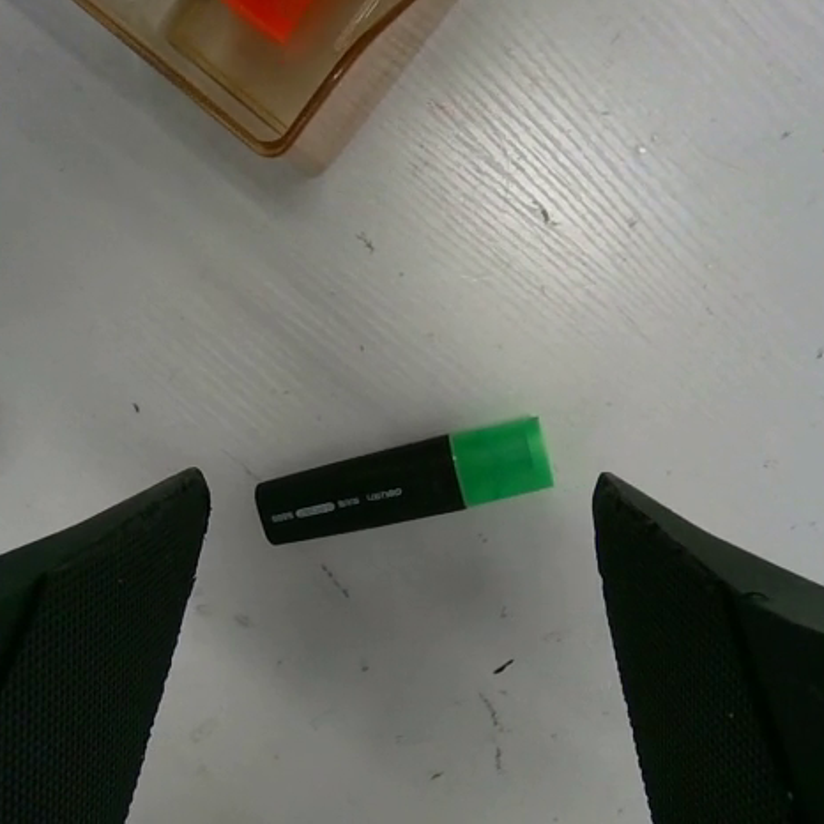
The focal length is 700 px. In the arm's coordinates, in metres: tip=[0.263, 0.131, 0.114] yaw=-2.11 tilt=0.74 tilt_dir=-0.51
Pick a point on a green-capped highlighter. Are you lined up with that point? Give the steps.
Green-capped highlighter: at (404, 483)
Going straight down, the gripper lands at: (417, 414)
Gap right in the image ≈ -0.004 m
Gap up in the image ≈ -0.022 m
Image right, in the arm's axes = (cos(yaw), sin(yaw)) = (cos(-2.11), sin(-2.11)) = (-0.513, -0.858)
Image up, in the arm's axes = (-sin(yaw), cos(yaw)) = (0.858, -0.513)
Move = gap right * image right + gap up * image up = -0.004 * (-0.513, -0.858) + (-0.022) * (0.858, -0.513) = (-0.017, 0.015) m
New position = tip + move = (0.263, 0.131) + (-0.017, 0.015) = (0.246, 0.146) m
Length of the move = sqrt((-0.017)^2 + 0.015^2) = 0.023 m
Lined up (within 0.02 m)? 0.023 >= 0.02, so no
